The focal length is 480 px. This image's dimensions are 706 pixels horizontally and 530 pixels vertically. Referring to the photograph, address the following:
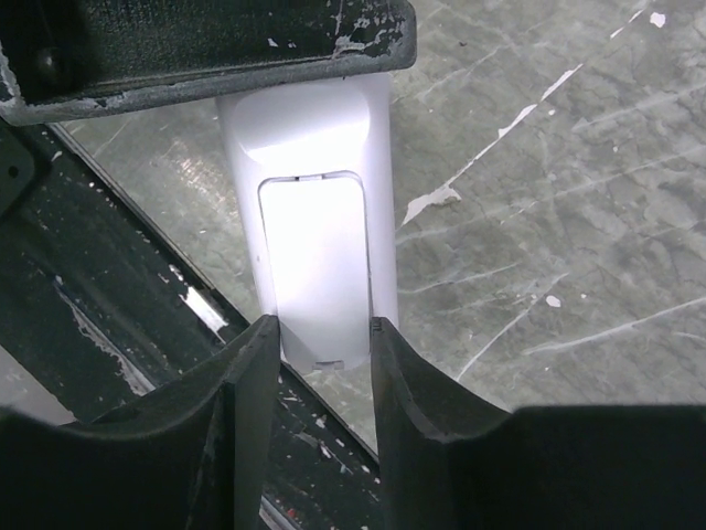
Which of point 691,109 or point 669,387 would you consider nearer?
point 691,109

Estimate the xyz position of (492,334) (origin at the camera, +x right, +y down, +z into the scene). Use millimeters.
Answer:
(76, 38, 263)

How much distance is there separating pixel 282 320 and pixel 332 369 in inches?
0.89

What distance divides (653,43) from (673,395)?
181 mm

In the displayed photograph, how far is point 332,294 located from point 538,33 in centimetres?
17.7

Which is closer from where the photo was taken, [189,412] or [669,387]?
[189,412]

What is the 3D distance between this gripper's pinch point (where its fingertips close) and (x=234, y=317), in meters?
0.139

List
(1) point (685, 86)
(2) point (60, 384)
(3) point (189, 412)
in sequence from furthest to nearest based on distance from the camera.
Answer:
(2) point (60, 384)
(1) point (685, 86)
(3) point (189, 412)

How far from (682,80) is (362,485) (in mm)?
274

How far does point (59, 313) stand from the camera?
10.95 inches

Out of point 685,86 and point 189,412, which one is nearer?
point 189,412

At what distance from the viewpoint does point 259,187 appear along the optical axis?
12.8cm

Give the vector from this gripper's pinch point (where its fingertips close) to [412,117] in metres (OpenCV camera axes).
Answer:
(0.040, -0.093, 0.095)

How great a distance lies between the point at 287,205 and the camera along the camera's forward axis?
0.428 ft

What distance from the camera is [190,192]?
0.262m

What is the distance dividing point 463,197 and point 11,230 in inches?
10.16

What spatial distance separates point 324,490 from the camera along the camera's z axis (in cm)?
29.1

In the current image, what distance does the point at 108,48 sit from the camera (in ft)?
0.308

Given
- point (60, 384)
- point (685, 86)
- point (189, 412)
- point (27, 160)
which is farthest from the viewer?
point (60, 384)

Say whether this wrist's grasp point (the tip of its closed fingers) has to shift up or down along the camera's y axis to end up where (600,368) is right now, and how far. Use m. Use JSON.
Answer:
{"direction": "down", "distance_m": 0.038}

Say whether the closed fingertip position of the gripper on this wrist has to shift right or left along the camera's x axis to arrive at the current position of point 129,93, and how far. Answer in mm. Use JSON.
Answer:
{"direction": "left", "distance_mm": 34}

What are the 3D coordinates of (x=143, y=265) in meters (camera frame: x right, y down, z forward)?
(-0.120, 0.000, 0.272)

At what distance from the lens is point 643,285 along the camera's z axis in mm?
251

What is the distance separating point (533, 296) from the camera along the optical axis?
0.257 meters

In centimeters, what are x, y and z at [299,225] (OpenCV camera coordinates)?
(-1.5, -1.1, 13.4)

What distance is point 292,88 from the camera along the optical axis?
116mm

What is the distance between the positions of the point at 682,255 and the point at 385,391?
225mm
